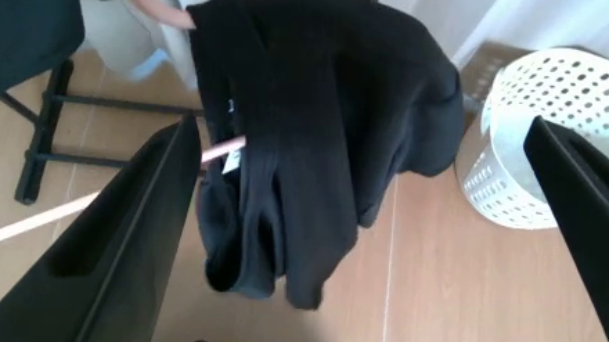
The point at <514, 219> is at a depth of 1079 millimetres.
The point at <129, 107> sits 1278 millimetres from the camera.
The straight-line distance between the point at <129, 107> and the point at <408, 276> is 902 millimetres.
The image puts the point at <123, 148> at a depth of 1245 millimetres.
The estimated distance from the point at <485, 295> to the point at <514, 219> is 226 millimetres.
